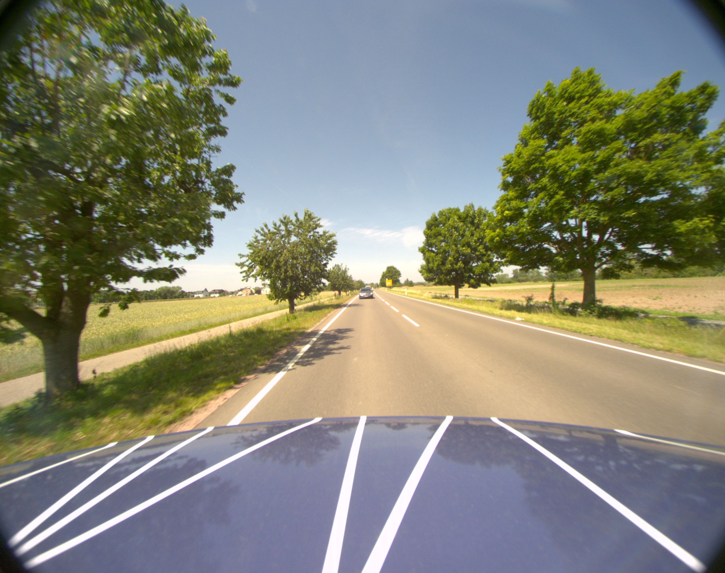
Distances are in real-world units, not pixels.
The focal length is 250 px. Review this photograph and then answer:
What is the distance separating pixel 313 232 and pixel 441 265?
1284 centimetres

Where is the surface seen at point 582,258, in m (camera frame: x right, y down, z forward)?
(8.16, -1.15, 9.51)

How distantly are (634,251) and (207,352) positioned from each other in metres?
14.2

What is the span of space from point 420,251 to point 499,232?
643 inches

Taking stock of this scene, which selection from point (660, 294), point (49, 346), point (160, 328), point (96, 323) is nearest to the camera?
point (49, 346)

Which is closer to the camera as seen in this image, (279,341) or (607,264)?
(279,341)

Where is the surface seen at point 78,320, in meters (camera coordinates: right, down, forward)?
(-5.38, 0.59, 4.80)

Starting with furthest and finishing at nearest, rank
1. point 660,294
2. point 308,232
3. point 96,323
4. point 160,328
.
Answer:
point 660,294, point 308,232, point 160,328, point 96,323

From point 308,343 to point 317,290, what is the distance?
42.6 feet

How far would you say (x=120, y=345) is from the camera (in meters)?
12.6

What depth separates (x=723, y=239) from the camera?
8103 mm

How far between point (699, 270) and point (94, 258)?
16.8 m

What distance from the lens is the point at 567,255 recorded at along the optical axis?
12.2 m

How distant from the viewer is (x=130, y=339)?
43.3ft

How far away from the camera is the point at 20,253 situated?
3.74 metres

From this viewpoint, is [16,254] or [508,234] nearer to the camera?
[16,254]

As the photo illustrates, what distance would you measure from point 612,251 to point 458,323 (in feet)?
19.2

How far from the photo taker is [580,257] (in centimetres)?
992

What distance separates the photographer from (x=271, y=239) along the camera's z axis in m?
20.3

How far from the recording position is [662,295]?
25650 millimetres

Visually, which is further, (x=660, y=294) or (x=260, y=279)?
(x=660, y=294)

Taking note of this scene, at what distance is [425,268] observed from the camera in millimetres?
26659

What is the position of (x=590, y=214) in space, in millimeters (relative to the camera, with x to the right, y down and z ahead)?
(7683, -2530, 8645)
